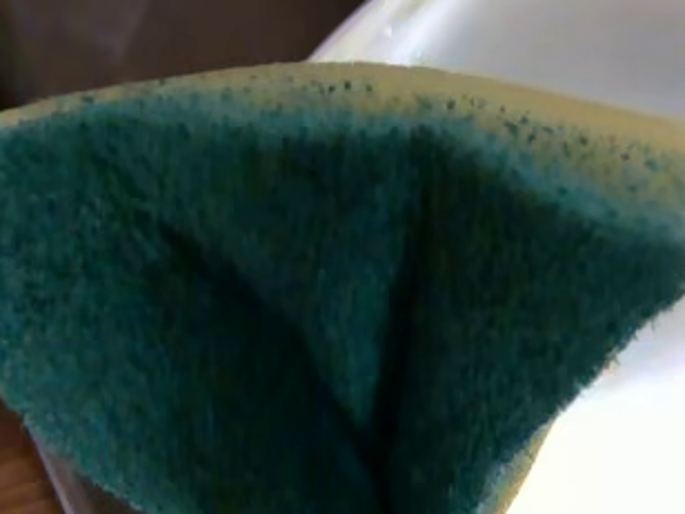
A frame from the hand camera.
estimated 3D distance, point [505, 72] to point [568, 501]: 9.9 cm
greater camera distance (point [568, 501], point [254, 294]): point [568, 501]
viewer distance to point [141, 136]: 7.1 cm
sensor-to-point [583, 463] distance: 16.4 cm
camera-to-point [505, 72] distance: 14.7 cm
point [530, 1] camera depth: 14.4 cm
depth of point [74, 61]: 14.0 cm
